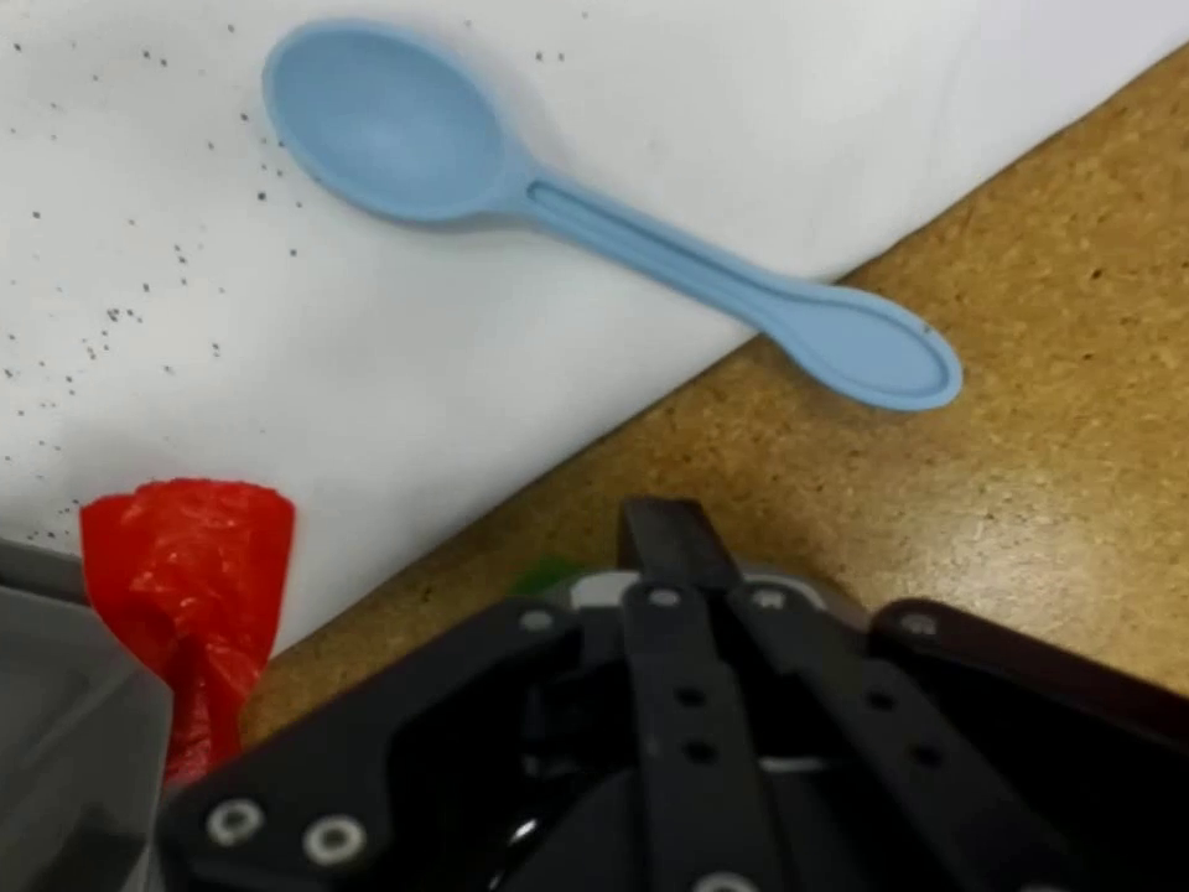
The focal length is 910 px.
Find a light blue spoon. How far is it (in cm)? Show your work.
Position in the image: (395, 130)
Opposite edges: (270, 55), (902, 410)
Apparent size = √((902 - 270)² + (410 - 55)²) = 725 px
Real size ≈ 13.8 cm
Depth = focal length · real size / apparent size = 910 · 13.8 / 725 = 17.3 cm
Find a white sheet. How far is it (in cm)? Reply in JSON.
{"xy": [406, 359], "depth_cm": 19.1}
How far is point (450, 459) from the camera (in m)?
0.197
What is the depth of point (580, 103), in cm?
17.6
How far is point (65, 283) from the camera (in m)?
0.191
